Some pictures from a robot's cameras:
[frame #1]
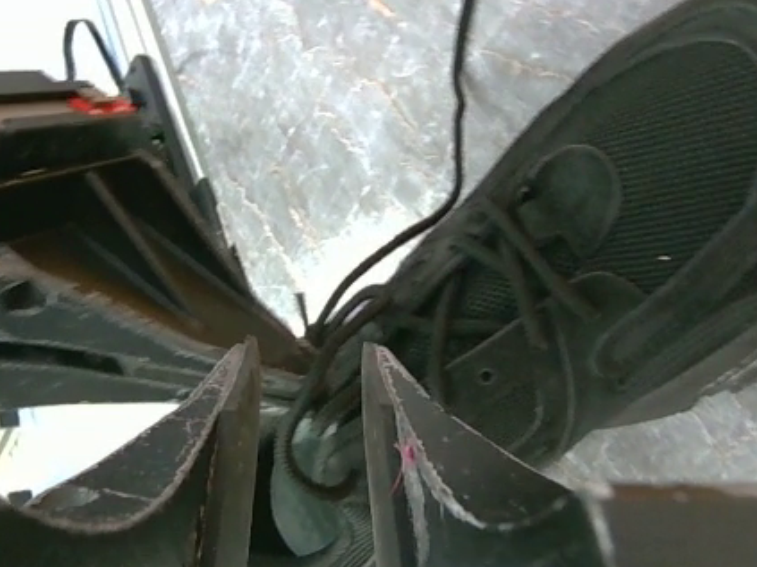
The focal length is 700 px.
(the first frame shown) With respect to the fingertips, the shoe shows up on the right side of the frame.
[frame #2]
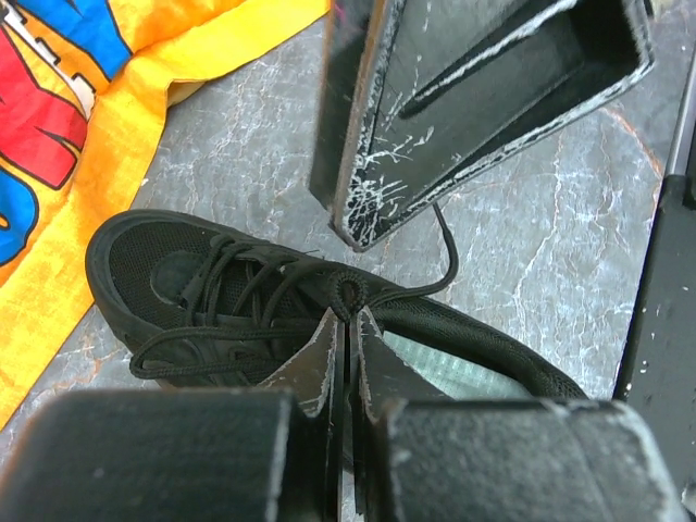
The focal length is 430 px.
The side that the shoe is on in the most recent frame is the left.
